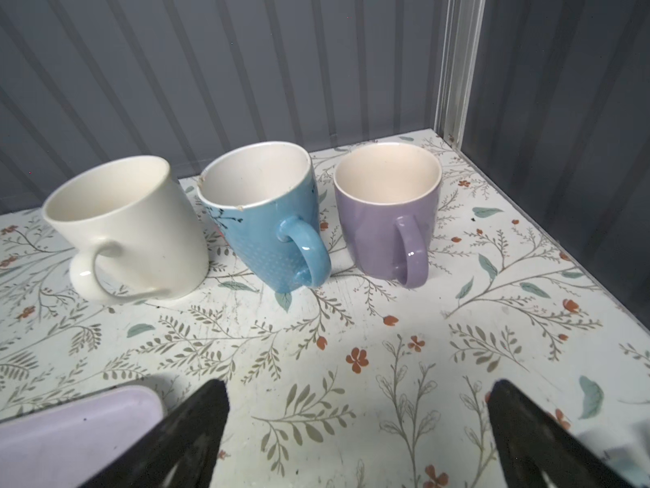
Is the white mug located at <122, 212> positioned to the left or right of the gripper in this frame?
left
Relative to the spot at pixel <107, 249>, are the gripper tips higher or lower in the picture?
lower
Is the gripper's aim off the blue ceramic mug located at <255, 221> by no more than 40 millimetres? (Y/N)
N
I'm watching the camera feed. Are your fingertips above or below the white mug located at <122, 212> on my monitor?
below
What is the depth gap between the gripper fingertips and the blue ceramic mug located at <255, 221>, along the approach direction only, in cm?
about 10.1 centimetres
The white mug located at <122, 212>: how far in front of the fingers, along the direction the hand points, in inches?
about 4.4 inches
